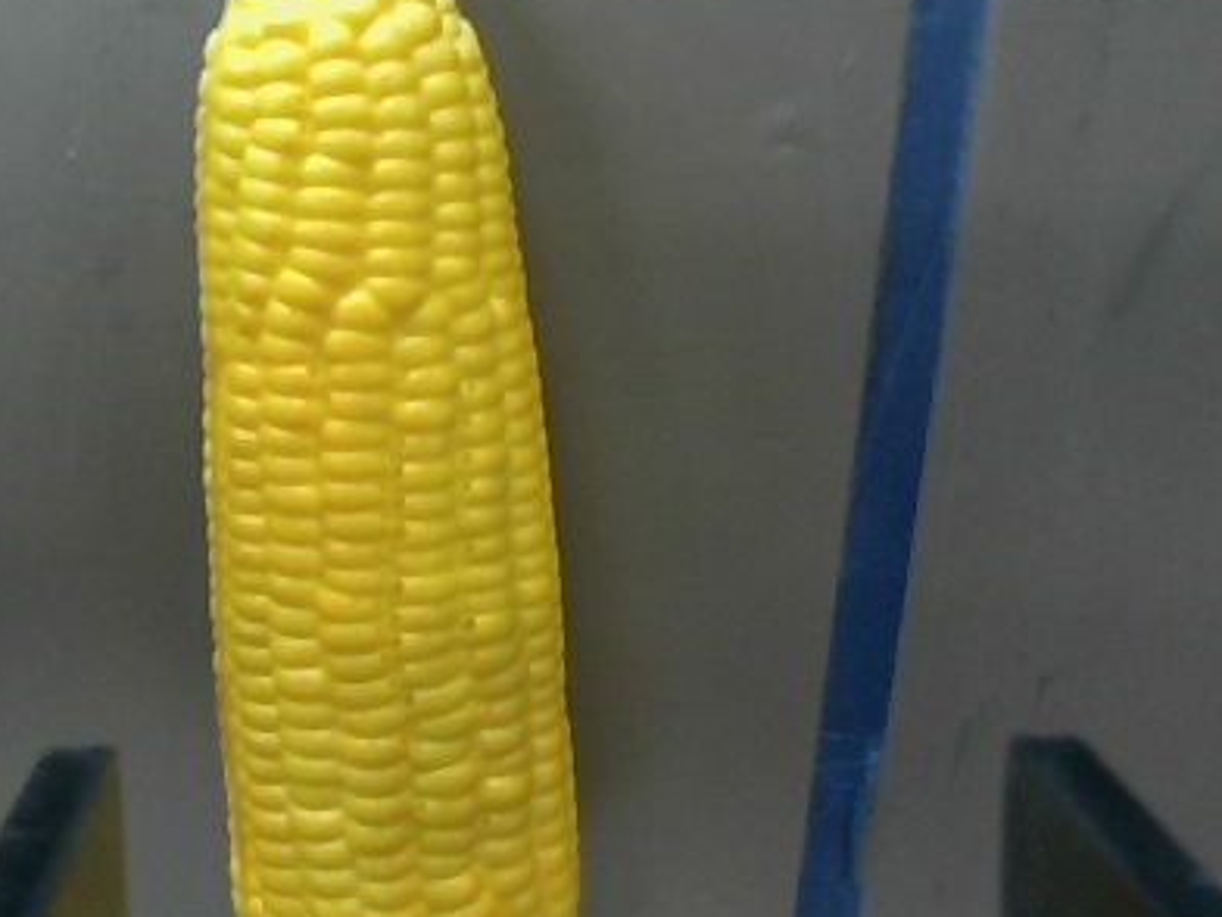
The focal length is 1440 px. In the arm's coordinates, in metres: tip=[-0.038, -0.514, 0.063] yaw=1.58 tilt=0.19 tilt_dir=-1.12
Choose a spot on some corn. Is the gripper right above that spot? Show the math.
Corn: at (384, 581)
Where the gripper would land: (574, 636)
Offset right in the picture ≈ -0.022 m
Offset up in the picture ≈ 0.013 m
Picture right, in the arm's axes = (cos(yaw), sin(yaw)) = (cos(1.58), sin(1.58)) = (-0.009, 1.000)
Picture up, in the arm's axes = (-sin(yaw), cos(yaw)) = (-1.000, -0.009)
Move = offset right × picture right + offset up × picture up = -0.022 × (-0.009, 1.000) + 0.013 × (-1.000, -0.009) = (-0.013, -0.022) m
Goal = tip + move = (-0.038, -0.514) + (-0.013, -0.022) = (-0.051, -0.536) m
Length of the move = √((-0.013)² + (-0.022)²) = 0.026 m
Lined up (within 0.02 m)? 0.026 ≥ 0.02, so no
